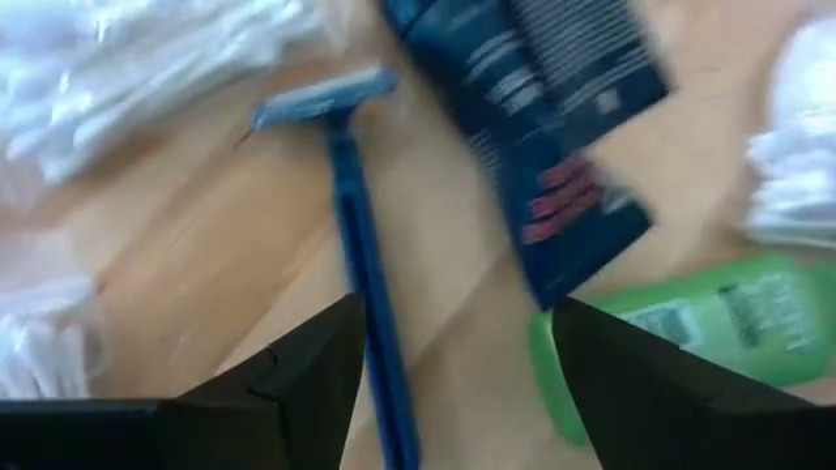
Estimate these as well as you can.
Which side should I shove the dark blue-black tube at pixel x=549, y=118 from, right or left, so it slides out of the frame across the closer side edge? Left.
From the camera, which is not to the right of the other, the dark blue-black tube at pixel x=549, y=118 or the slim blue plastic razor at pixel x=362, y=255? The slim blue plastic razor.
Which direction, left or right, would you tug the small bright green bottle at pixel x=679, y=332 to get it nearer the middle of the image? Left.
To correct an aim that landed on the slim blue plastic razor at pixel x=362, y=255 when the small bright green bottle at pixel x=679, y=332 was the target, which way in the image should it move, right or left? Right.
